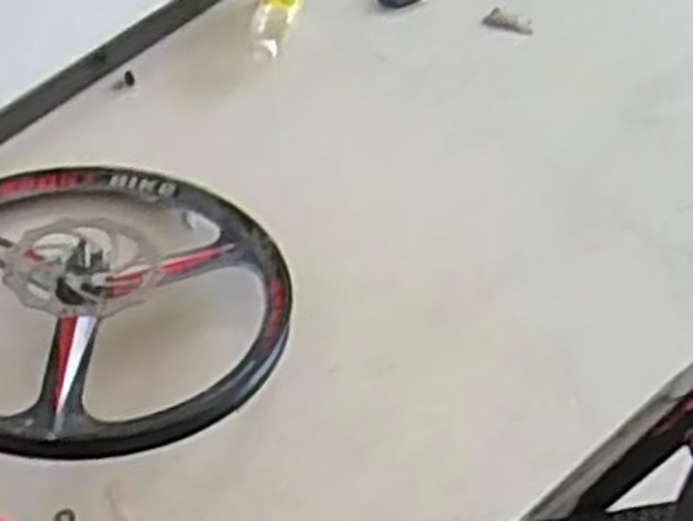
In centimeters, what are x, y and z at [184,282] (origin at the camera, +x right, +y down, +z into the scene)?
(-17.4, 2.4, 114.8)

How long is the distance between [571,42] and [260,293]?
68.0 centimetres

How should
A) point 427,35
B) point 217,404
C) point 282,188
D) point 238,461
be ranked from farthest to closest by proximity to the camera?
point 427,35
point 282,188
point 238,461
point 217,404

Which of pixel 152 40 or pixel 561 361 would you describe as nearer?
pixel 561 361

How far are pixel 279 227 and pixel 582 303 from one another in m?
0.353

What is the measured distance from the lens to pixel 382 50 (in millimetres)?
1442

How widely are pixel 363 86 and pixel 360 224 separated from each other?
22.7 cm

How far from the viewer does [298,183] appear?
1269 millimetres

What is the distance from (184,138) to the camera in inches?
51.01

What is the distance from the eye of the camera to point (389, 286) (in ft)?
3.934

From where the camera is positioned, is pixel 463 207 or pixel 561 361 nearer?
pixel 561 361

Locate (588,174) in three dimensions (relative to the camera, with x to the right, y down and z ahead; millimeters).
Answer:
(309, -110, 1376)

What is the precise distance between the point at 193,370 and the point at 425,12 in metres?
0.651

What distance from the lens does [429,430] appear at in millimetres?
1086

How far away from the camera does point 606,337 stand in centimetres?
117.3

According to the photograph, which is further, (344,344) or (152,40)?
(152,40)

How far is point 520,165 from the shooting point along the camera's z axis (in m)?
1.368

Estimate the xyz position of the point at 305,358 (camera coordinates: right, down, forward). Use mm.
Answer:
(-44, 105, 1144)

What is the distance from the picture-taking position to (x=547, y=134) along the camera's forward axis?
1.418m

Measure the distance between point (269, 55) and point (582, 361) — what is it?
1.874 feet

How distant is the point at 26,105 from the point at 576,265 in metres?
0.669

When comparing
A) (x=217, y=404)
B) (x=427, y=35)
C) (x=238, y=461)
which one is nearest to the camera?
(x=217, y=404)

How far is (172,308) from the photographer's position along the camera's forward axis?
1.168 meters
